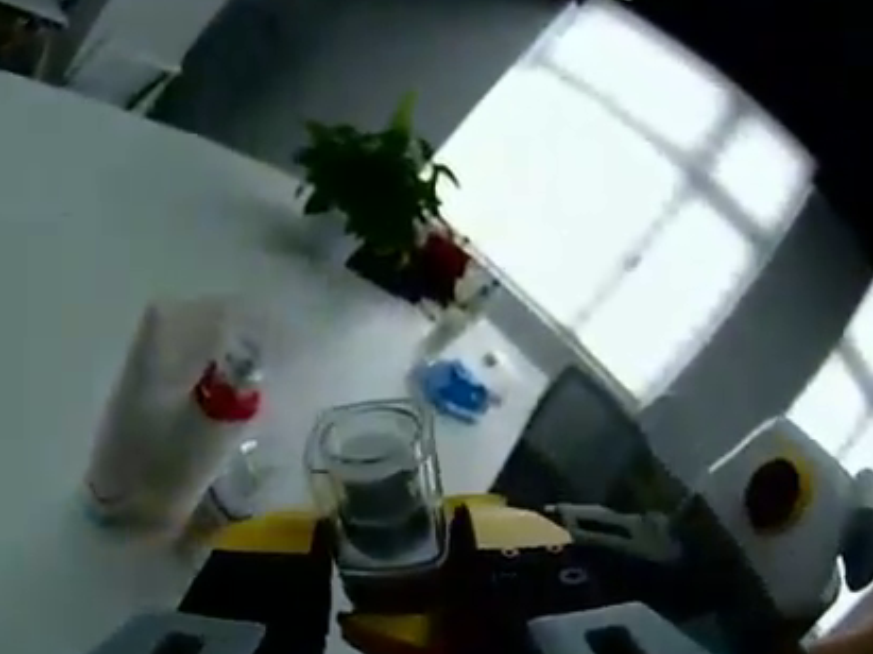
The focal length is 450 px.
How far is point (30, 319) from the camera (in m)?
0.314
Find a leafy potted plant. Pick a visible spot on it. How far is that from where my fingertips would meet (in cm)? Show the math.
Where the fingertips would meet: pixel (369, 490), depth ≈ 12.4 cm
Leafy potted plant: pixel (368, 177), depth ≈ 91.4 cm
Forward = object depth − fingertip depth = 91.4 − 12.4 = 79.0 cm
Right of the fingertips ≈ -1.7 cm
Down from the fingertips ≈ -34.3 cm
Distance = √(forward² + right² + down²) = √(79.0² + (-1.7)² + (-34.3)²) = 86.1 cm
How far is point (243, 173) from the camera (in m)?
1.152
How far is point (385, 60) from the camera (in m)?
2.301
